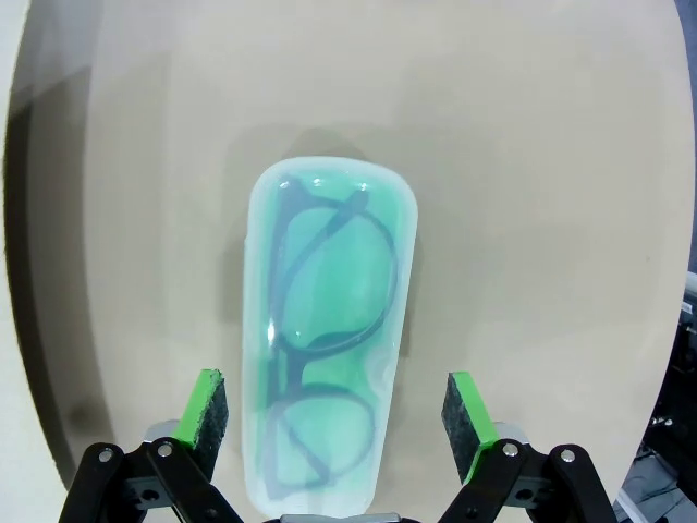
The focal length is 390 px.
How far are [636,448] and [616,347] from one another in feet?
0.33

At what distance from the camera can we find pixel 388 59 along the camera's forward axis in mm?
145

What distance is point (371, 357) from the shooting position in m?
0.15

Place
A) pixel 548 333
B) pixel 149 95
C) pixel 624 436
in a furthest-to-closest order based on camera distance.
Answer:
pixel 624 436
pixel 548 333
pixel 149 95

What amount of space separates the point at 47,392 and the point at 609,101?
348 millimetres

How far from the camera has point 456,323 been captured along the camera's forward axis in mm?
174

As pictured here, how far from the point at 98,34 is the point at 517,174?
20.6cm

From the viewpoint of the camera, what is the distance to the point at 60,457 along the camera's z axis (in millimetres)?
194

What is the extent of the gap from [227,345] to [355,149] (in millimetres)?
104

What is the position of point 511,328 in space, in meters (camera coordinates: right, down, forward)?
(0.077, 0.028, 0.175)

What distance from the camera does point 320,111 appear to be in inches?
5.90

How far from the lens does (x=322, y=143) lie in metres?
0.15

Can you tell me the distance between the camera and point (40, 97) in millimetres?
140

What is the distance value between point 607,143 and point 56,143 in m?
0.27

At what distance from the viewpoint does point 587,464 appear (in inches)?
3.07

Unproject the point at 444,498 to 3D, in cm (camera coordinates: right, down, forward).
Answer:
(5.7, 13.6, 20.3)

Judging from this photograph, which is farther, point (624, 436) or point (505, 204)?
point (624, 436)

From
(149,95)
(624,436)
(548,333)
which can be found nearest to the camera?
(149,95)

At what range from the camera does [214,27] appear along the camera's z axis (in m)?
0.14

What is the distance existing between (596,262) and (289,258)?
0.480 ft

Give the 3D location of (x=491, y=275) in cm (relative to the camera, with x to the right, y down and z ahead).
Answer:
(6.4, 0.2, 16.8)

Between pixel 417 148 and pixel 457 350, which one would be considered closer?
pixel 417 148

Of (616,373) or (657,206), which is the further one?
(616,373)
